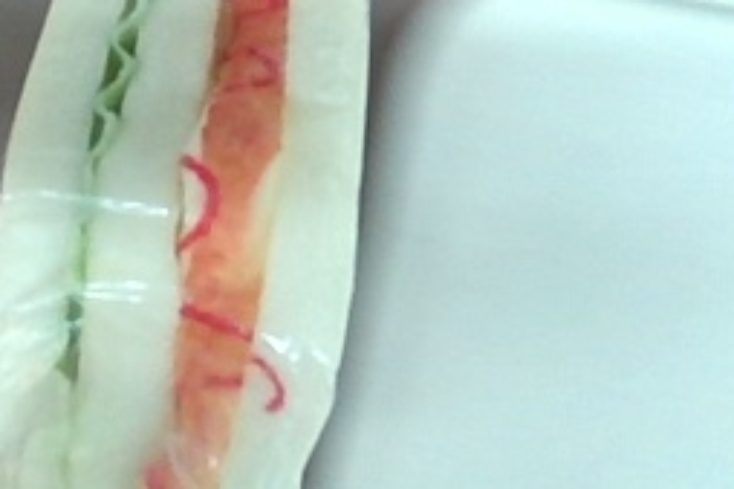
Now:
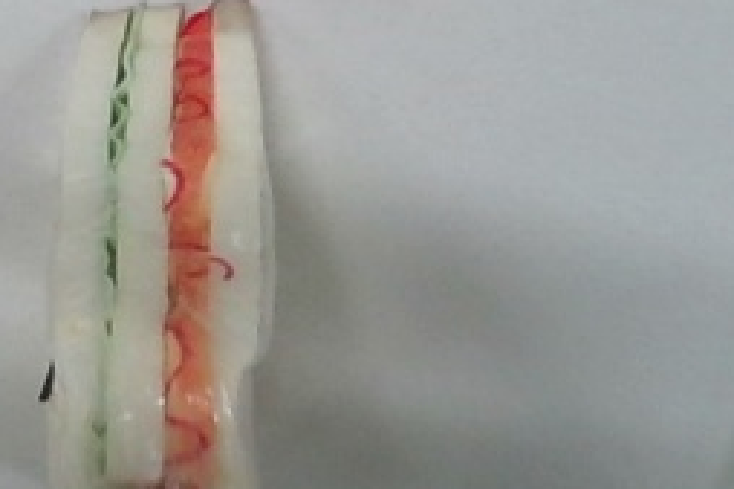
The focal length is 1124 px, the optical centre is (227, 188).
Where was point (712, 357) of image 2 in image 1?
out of view
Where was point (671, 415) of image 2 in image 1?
out of view
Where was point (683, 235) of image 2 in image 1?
out of view
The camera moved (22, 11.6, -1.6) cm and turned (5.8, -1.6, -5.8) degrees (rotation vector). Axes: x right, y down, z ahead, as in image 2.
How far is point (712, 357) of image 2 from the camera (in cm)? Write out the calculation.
In image 1: out of view, so can't triangulate
Estimated depth ~ 33.2 cm
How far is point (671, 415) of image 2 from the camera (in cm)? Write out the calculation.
In image 1: out of view, so can't triangulate
Estimated depth ~ 33.5 cm
